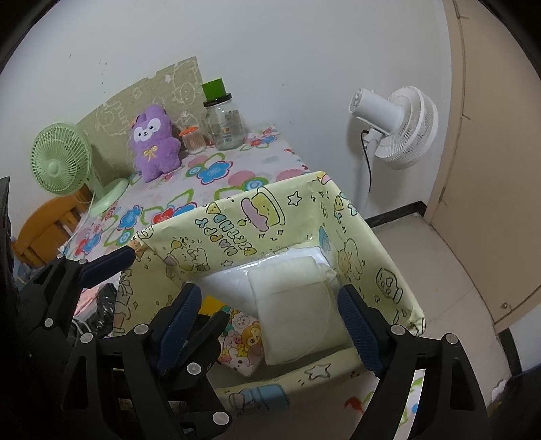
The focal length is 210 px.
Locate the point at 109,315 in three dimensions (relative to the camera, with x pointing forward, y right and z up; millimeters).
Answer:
(200, -211, -110)

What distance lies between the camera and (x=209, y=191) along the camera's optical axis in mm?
383

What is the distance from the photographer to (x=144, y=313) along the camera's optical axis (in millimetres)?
146

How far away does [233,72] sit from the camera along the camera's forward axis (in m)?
0.471

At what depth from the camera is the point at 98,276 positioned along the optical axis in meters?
0.113

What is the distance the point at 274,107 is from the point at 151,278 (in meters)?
0.606

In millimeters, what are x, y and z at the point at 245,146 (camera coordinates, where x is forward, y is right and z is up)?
(496, -59, 217)

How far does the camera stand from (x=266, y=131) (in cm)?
54.4

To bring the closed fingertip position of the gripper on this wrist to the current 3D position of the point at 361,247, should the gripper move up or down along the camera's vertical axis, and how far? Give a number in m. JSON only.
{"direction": "up", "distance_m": 0.026}

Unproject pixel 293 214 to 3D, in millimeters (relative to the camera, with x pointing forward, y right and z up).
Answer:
(199, 24, 17)

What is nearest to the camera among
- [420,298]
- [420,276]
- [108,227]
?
[108,227]

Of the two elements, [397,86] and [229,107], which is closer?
[229,107]

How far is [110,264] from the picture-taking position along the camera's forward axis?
0.126 metres

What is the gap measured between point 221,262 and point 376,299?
6.17 inches

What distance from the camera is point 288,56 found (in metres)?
0.459

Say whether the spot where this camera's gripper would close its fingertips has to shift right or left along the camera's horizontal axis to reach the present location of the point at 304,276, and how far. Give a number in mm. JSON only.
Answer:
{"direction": "right", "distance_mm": 30}

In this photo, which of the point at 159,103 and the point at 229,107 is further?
the point at 159,103

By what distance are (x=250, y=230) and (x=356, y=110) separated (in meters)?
0.513

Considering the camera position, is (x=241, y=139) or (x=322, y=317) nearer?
(x=322, y=317)

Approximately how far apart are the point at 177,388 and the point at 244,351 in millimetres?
96

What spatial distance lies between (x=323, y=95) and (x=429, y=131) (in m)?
0.358

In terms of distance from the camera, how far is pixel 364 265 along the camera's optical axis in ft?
0.437

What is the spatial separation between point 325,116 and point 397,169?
301 millimetres

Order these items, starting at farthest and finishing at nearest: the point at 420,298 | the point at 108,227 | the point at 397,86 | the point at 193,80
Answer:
1. the point at 420,298
2. the point at 397,86
3. the point at 193,80
4. the point at 108,227

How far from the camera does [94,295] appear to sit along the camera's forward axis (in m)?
0.255

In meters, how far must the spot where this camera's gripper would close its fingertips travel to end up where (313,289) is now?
0.057

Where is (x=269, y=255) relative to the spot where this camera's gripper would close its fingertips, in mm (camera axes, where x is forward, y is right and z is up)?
(98, 0, 11)
